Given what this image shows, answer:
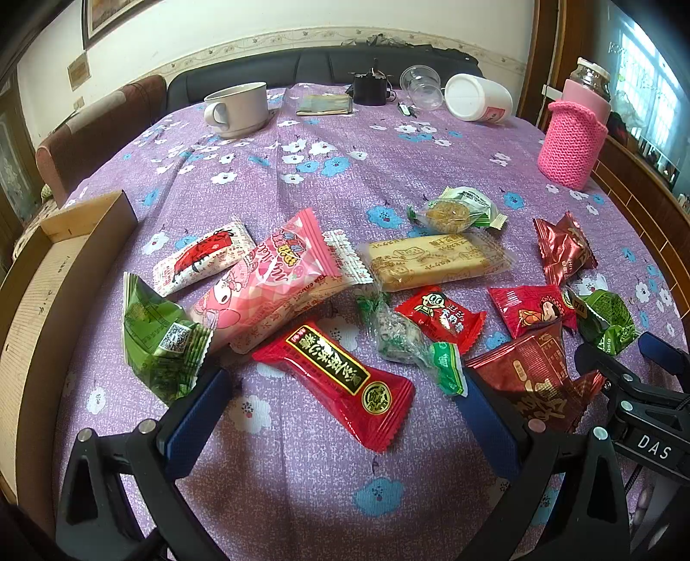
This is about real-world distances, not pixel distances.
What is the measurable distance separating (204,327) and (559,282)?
206 mm

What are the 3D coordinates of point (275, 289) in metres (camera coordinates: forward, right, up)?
(0.097, -0.025, 0.001)

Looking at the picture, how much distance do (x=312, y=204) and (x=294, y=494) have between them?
17.5 centimetres

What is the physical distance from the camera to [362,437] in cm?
8.9

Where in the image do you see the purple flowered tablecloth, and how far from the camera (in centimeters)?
[345, 164], 20.6 centimeters

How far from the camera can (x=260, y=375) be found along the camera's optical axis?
113 millimetres

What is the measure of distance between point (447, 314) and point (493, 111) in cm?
40.0

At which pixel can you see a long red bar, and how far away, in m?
[336, 384], 0.095 m

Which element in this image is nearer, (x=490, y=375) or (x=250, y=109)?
(x=490, y=375)

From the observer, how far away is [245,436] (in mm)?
96

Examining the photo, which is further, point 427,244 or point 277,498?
point 427,244

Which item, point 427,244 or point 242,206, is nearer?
point 427,244

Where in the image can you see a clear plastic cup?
(421,86)

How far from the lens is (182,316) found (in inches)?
4.01

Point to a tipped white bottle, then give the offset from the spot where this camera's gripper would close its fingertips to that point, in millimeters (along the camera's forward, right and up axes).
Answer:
(478,99), offset (155, 207, 326)

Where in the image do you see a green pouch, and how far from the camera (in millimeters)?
(160, 341), 88 millimeters

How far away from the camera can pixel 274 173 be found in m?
0.206

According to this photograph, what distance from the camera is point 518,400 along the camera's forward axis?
88 mm

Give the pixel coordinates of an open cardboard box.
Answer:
(56, 275)

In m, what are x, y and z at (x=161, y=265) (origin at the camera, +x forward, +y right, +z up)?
(0.149, -0.121, 0.018)

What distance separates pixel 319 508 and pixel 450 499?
5.3 cm

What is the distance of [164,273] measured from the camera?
144 millimetres

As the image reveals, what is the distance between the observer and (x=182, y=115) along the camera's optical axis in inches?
16.21
